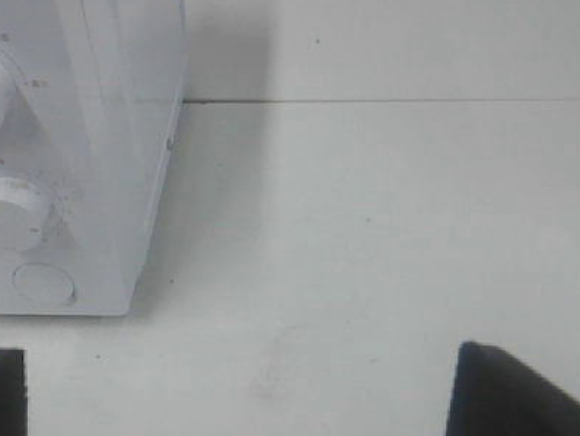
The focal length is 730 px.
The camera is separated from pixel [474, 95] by 0.626 m.
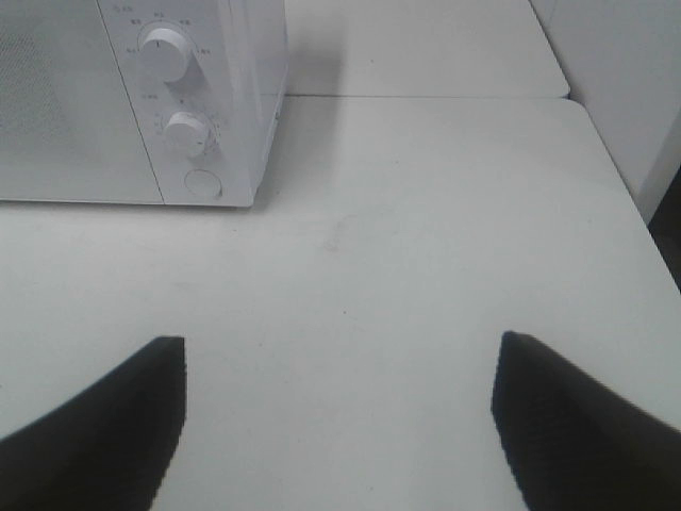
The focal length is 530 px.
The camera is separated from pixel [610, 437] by 0.077 m.
